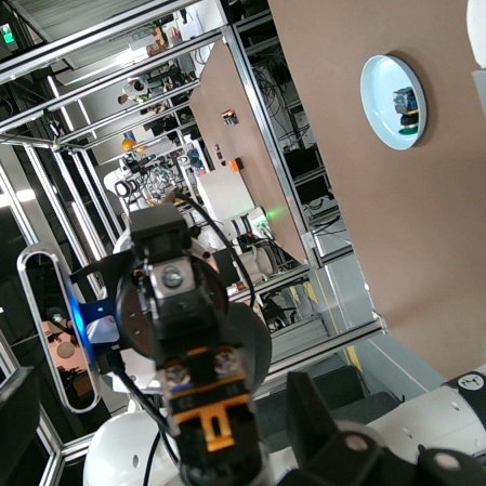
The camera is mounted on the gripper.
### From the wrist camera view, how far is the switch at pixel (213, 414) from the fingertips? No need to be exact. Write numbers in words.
thirty-five millimetres

